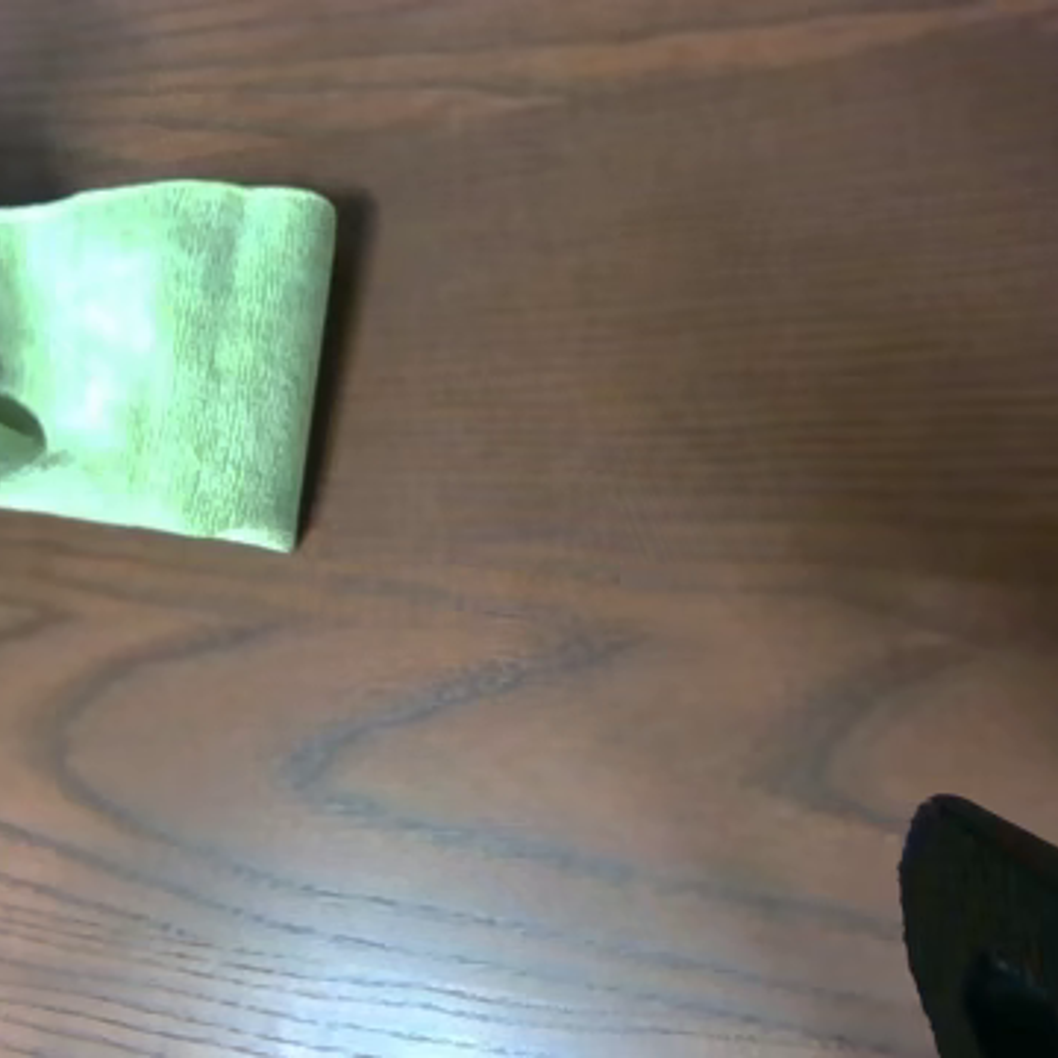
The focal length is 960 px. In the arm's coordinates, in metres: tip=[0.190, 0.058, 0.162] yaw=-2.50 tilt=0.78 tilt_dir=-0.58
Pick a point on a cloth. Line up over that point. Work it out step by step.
Cloth: at (116, 310)
Going straight down, the gripper lands at: (636, 837)
Offset right in the picture ≈ -0.149 m
Offset up in the picture ≈ 0.157 m
Picture right, in the arm's axes = (cos(yaw), sin(yaw)) = (cos(-2.50), sin(-2.50)) = (-0.801, -0.598)
Picture up, in the arm's axes = (-sin(yaw), cos(yaw)) = (0.598, -0.801)
Move = offset right × picture right + offset up × picture up = -0.149 × (-0.801, -0.598) + 0.157 × (0.598, -0.801) = (0.213, -0.037) m
Goal = tip + move = (0.190, 0.058) + (0.213, -0.037) = (0.403, 0.021) m
Distance to move = √(0.213² + (-0.037)²) = 0.216 m
Lined up already (within 0.02 m)? 0.216 ≥ 0.02, so no
